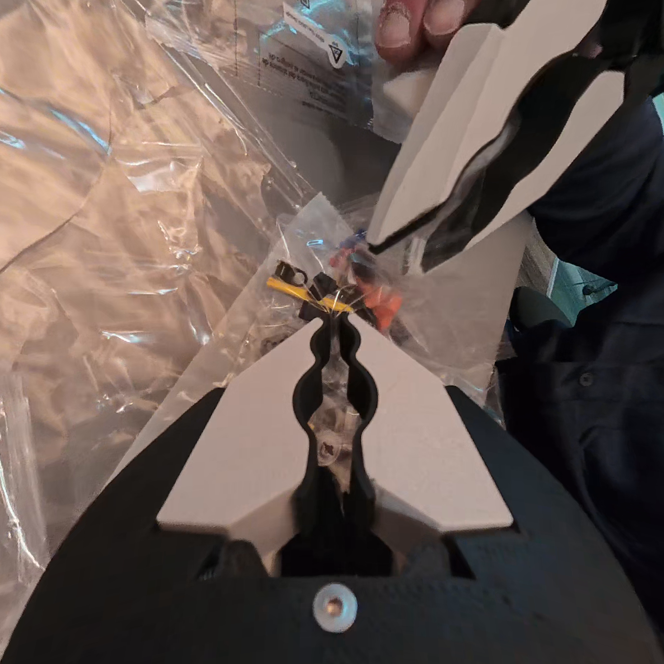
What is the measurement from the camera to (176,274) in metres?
0.146

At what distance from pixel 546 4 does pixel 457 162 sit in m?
0.041

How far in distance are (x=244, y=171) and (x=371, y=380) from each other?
123mm

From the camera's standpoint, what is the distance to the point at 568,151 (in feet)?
0.464

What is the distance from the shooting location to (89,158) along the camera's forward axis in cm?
13.1

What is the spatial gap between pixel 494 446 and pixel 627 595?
1.19 inches

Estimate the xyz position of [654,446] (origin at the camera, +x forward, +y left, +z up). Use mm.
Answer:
(316, -290, -104)

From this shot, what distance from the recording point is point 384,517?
67 millimetres

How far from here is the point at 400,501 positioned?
65 millimetres

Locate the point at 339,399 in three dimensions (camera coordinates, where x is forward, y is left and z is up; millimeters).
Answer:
(190, -4, -37)

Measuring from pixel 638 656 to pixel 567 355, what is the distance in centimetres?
40.0

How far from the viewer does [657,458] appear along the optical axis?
1.019ft

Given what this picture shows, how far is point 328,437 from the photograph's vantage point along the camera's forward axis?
18.2cm

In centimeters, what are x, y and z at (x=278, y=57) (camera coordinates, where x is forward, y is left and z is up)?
(17.6, 2.4, 12.5)

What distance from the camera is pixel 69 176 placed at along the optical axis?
0.126 metres

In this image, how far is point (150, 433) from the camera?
0.133m

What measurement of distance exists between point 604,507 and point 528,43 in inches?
15.37
